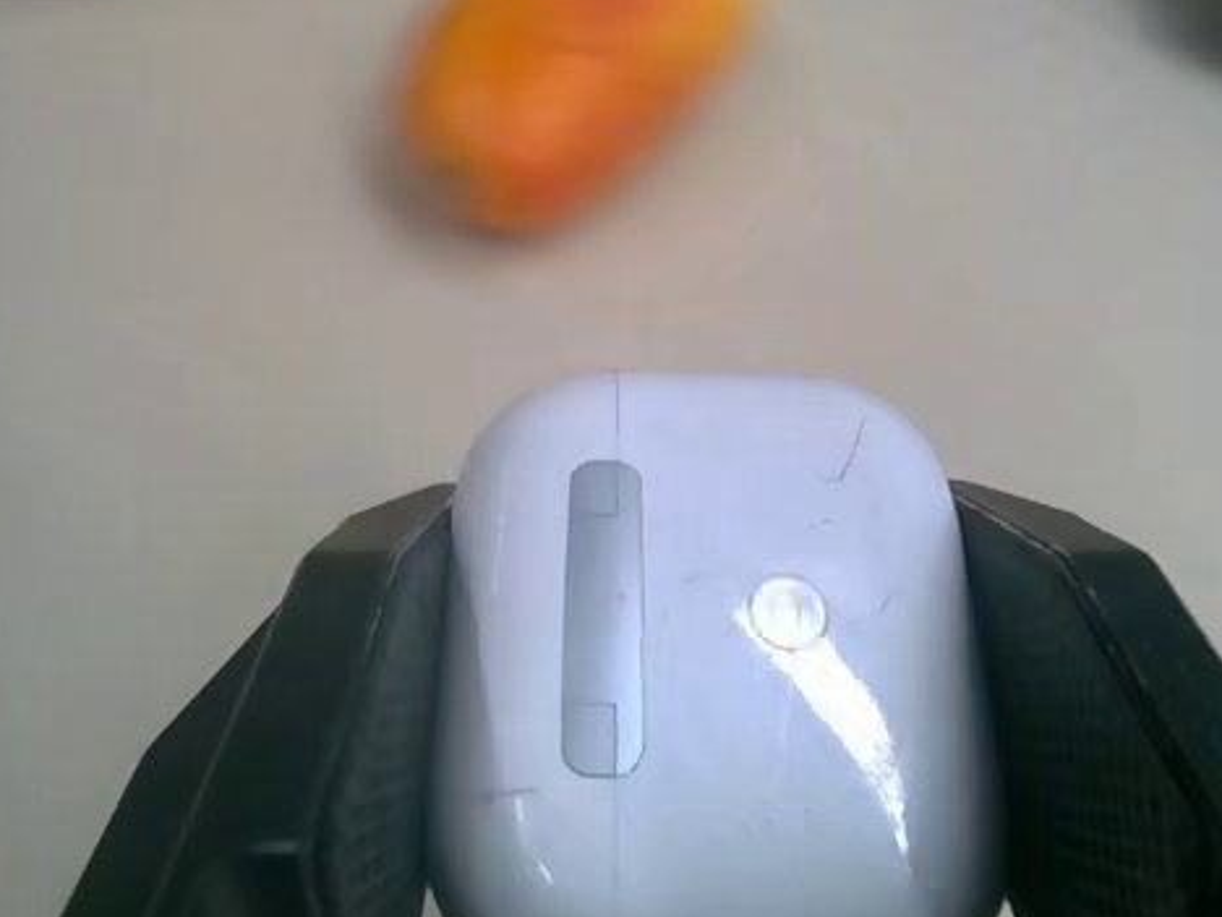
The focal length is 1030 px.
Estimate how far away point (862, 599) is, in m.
0.081
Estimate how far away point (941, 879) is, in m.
0.072
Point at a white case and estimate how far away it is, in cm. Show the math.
Position in the image: (716, 774)
Opposite edges: (442, 694), (983, 694)
Apparent size = 983 - 442 = 541 px
Physical size: about 4.2 cm
Depth = focal length * physical size / apparent size = 1030 * 4.2 / 541 = 8.0 cm
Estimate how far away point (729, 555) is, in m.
0.082
